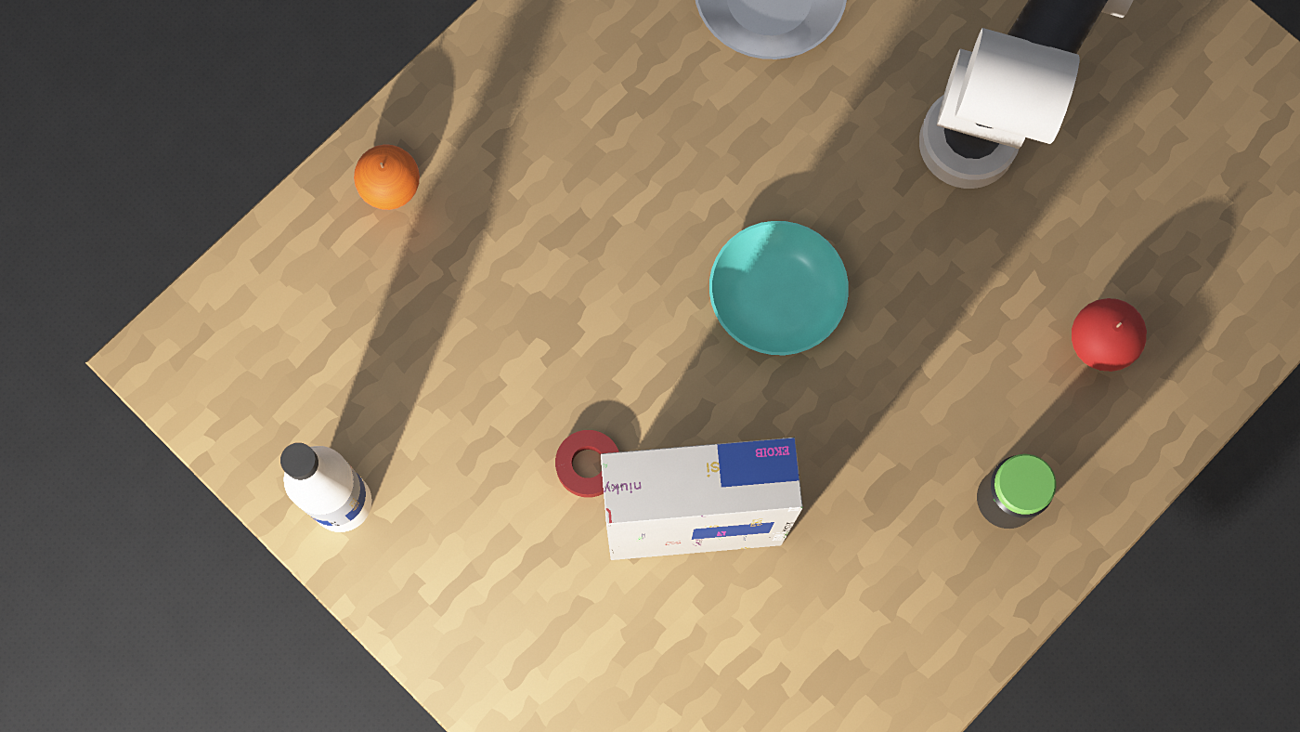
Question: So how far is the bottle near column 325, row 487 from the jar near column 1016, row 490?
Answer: 2 ft

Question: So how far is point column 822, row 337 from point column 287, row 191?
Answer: 2 ft

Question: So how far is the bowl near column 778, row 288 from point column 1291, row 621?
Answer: 3 ft

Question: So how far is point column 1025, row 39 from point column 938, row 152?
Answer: 1 ft

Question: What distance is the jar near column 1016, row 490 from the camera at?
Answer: 5 ft

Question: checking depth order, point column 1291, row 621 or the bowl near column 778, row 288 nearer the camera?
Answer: the bowl near column 778, row 288

